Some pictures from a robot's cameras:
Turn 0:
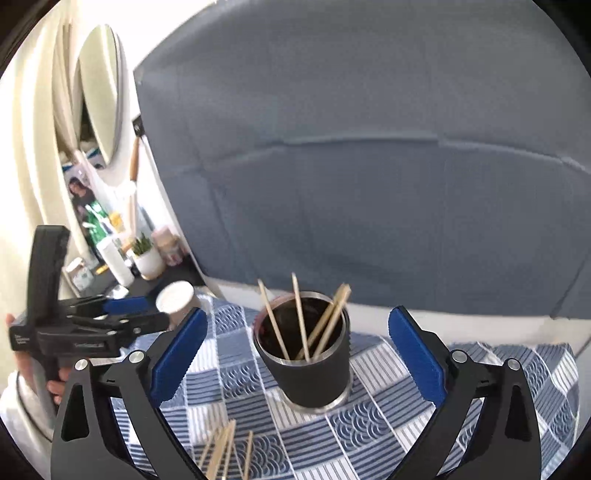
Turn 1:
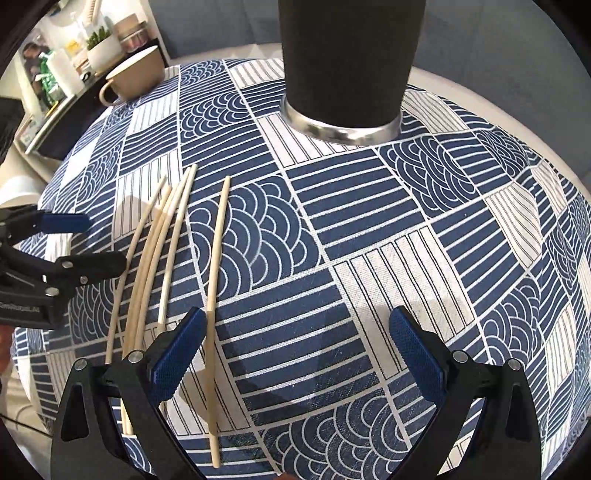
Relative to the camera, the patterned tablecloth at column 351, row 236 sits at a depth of 13 cm.
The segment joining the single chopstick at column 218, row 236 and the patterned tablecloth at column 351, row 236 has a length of 8 cm.
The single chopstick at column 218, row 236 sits 14 cm from the camera.
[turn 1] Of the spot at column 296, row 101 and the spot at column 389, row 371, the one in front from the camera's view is the spot at column 389, row 371.
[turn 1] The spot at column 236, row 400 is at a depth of 10 cm.
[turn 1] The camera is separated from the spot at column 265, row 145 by 17 cm.
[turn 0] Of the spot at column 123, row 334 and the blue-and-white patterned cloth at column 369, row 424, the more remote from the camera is the blue-and-white patterned cloth at column 369, row 424.
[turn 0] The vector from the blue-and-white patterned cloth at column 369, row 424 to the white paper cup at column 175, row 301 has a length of 45 cm.
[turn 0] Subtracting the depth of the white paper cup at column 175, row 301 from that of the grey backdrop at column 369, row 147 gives -19 cm.
